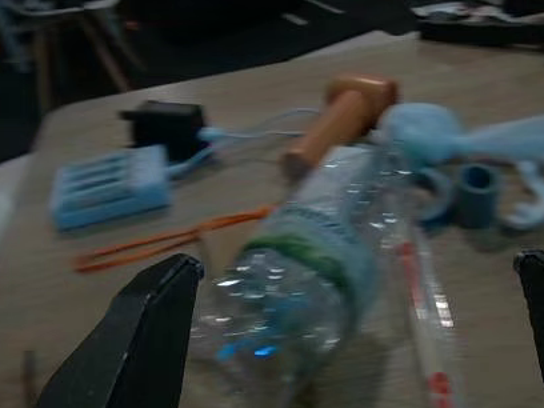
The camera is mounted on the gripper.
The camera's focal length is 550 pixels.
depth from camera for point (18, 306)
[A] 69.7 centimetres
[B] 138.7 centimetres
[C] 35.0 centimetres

C

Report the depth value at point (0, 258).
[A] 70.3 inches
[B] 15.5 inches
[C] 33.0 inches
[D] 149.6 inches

B

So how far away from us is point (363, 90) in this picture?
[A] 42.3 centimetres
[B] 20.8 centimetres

A

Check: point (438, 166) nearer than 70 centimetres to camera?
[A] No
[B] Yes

B

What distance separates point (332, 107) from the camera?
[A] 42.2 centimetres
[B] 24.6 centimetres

A

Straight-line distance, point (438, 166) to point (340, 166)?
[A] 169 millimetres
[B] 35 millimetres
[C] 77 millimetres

C

